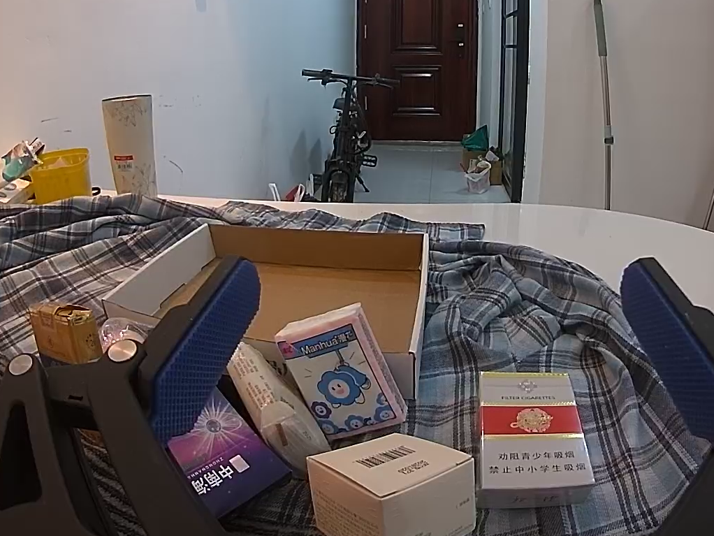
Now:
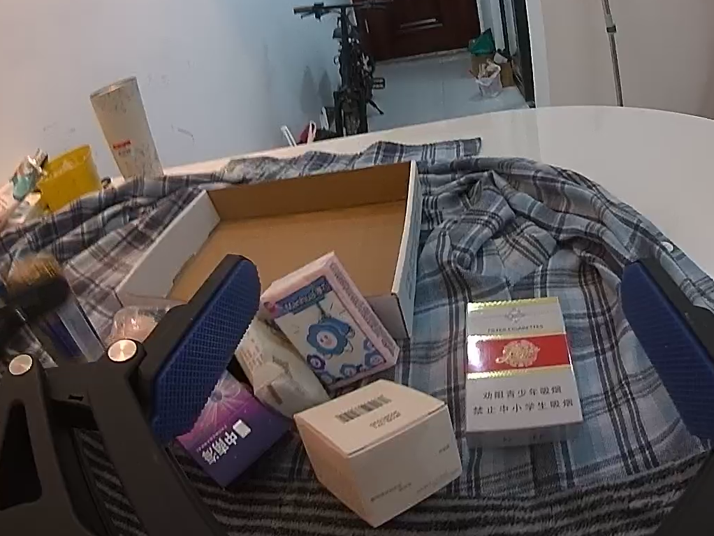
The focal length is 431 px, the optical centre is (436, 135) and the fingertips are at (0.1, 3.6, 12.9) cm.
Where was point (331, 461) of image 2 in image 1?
[351, 505]
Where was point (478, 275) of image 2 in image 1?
[485, 349]
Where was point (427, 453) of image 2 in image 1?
[449, 504]
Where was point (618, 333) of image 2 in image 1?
[620, 411]
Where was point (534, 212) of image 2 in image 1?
[540, 297]
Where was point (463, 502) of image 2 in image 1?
out of view
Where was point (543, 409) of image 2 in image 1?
[557, 472]
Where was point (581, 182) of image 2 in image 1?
[588, 274]
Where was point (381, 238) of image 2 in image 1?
[387, 302]
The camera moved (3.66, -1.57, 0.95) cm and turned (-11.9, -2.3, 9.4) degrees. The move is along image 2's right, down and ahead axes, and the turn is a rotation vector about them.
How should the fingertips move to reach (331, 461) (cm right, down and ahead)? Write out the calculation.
In image 1: (351, 505)
Lens distortion: too large to triangulate
Estimated depth: about 13.3 cm
Right of the camera: about -4.2 cm
Down from the camera: about 13.2 cm
From the fingertips = (right, down, depth) - fingertips = (-4.2, 13.2, 13.3) - (0.1, 3.6, 12.9) = (-4.3, 9.6, 0.4) cm
Between the fingers? no
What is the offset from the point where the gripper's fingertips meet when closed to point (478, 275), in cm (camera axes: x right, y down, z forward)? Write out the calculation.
In image 1: (485, 349)
Lens distortion: too large to triangulate
Estimated depth: about 28.7 cm
Right of the camera: about 2.9 cm
Down from the camera: about 9.8 cm
From the fingertips = (right, down, depth) - fingertips = (2.9, 9.8, 28.7) - (0.1, 3.6, 12.9) = (2.8, 6.2, 15.8) cm
Between the fingers? no
